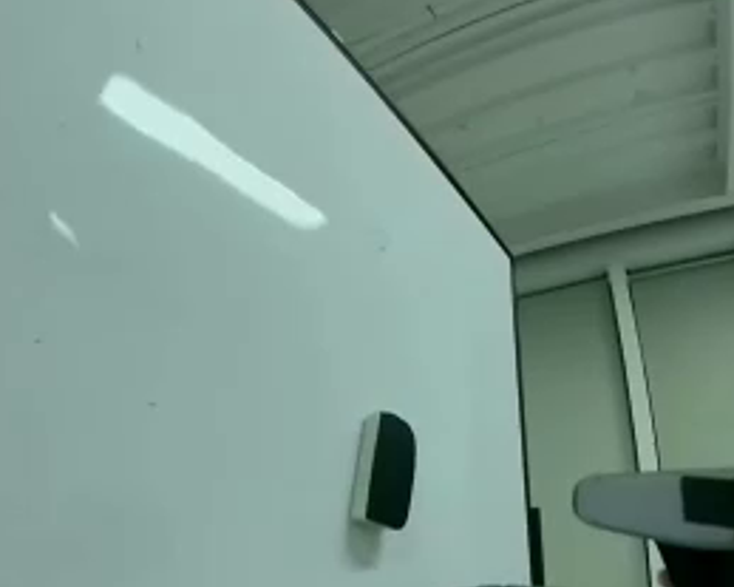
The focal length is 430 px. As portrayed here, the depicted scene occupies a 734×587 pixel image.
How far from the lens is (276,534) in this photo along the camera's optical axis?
11.43 inches

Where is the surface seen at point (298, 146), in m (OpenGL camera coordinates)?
(-0.070, 0.145, -0.442)

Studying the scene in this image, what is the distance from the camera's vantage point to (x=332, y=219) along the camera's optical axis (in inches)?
17.97

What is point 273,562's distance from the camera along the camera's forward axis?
27.8 centimetres

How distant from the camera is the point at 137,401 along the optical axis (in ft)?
0.841

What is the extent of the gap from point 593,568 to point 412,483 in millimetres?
1735

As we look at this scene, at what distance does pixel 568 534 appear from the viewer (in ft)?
5.247

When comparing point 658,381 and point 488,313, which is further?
point 658,381

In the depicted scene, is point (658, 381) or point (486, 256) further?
point (658, 381)

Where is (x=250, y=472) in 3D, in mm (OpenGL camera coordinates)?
(-87, -122, -296)

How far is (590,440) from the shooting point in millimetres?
1742

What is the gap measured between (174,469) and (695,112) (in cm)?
217.1

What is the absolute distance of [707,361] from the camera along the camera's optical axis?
1.563 metres

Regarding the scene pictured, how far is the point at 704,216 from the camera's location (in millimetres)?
1788

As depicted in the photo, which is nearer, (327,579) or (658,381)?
(327,579)

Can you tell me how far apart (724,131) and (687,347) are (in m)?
1.029

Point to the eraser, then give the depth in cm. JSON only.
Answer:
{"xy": [386, 472], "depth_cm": 37.7}

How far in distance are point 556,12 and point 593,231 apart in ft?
3.545
